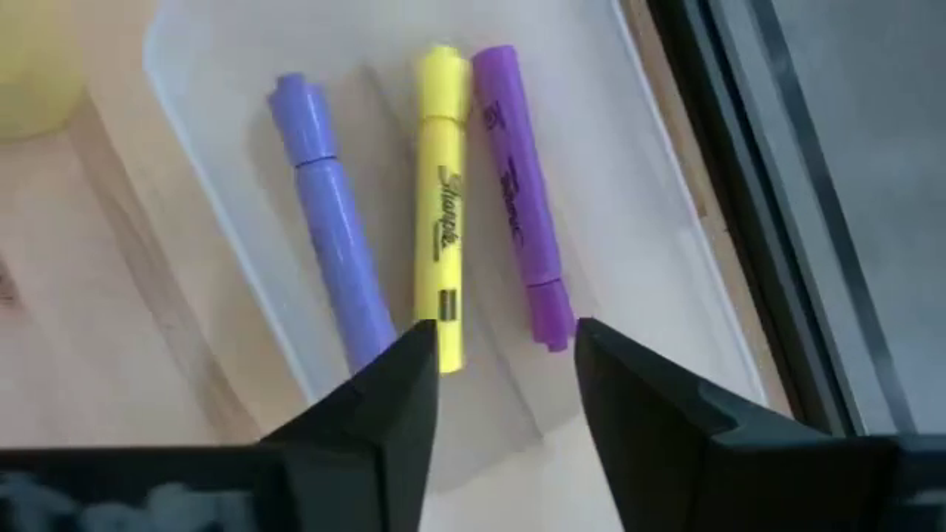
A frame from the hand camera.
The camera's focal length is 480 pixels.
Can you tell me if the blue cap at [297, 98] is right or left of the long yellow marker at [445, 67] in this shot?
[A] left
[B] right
[A]
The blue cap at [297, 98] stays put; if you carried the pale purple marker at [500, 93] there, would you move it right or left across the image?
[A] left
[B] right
[A]
